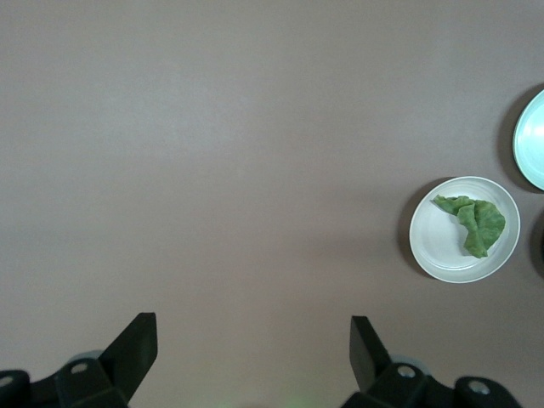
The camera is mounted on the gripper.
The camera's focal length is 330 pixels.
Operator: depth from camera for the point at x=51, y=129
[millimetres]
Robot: 586
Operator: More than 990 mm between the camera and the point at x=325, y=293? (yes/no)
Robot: No
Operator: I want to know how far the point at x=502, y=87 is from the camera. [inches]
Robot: 22
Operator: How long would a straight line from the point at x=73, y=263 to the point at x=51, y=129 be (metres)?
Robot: 0.25
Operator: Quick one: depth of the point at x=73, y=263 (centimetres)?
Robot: 63
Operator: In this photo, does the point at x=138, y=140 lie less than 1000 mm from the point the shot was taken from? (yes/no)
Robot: Yes
